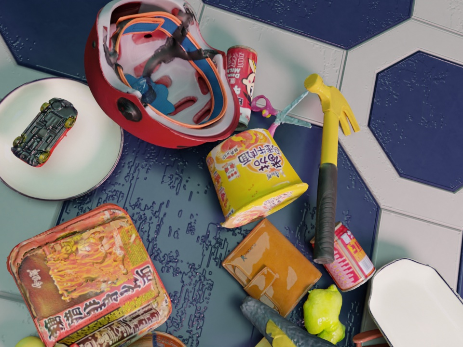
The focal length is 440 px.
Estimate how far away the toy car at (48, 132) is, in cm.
63.4
